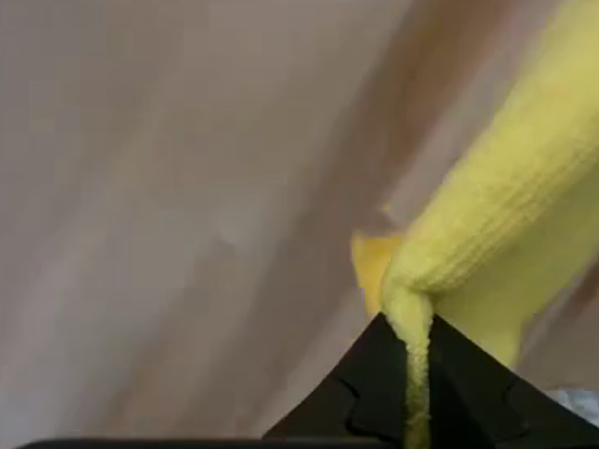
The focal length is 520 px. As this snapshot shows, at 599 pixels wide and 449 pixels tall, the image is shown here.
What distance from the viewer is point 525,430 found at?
5.7 cm

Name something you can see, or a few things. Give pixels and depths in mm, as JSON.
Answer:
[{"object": "cloth", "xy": [557, 162], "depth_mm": 98}]

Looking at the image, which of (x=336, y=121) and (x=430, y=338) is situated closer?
(x=430, y=338)

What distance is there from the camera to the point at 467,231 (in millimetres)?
99

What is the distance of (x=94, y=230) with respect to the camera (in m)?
0.234

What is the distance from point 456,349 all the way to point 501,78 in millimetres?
206

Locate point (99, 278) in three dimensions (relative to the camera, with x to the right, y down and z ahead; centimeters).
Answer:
(-8.6, 2.4, 24.0)

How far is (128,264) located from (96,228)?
0.020m

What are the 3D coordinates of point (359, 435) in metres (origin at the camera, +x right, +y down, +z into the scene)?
(0.007, 0.024, 0.058)

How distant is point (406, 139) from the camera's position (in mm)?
250

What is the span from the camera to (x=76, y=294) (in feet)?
0.788

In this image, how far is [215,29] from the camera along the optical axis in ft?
0.719

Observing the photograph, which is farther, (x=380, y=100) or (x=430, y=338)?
(x=380, y=100)

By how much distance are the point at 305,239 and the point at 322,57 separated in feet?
0.274

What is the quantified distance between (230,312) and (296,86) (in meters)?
0.110

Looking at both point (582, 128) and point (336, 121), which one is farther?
point (336, 121)

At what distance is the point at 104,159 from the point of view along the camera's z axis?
0.226m

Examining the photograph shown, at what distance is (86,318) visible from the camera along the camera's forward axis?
24.4 centimetres
